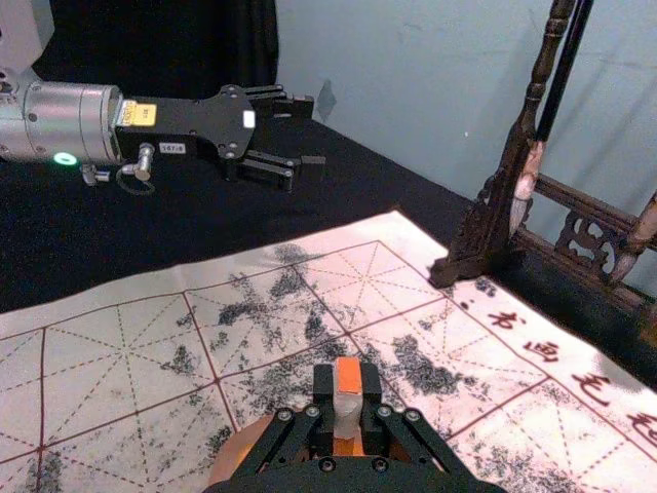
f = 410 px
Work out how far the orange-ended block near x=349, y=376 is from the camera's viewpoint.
approx. 6 in
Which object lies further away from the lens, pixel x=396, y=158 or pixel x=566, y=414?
pixel x=396, y=158
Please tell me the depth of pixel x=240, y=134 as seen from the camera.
approx. 11 in
